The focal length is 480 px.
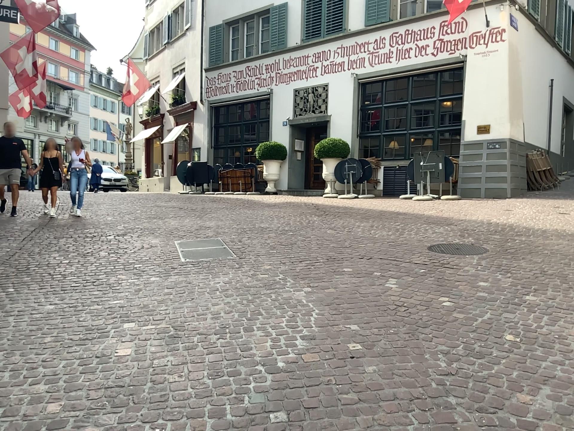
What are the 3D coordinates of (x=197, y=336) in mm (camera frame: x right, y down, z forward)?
(-607, 864, 3414)

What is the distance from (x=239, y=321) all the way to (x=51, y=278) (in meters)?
2.32

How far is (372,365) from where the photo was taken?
9.66ft

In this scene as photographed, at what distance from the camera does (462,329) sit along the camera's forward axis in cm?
349

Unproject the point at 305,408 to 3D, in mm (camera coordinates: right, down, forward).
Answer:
(117, 997, 2473)

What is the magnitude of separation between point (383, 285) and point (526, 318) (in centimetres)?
136

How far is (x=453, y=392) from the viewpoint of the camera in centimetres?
262

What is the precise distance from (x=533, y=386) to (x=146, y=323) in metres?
2.66

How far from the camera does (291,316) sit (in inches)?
150

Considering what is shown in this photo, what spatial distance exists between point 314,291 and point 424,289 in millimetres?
1042

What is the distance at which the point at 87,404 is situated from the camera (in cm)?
253

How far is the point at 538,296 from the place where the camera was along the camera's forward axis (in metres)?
4.18

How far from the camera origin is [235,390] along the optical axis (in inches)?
105

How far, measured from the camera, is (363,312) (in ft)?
12.8

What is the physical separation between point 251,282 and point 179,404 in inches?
89.8

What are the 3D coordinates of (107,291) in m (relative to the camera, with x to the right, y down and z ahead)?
(-1.62, 0.71, 4.45)

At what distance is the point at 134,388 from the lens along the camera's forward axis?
8.82 feet
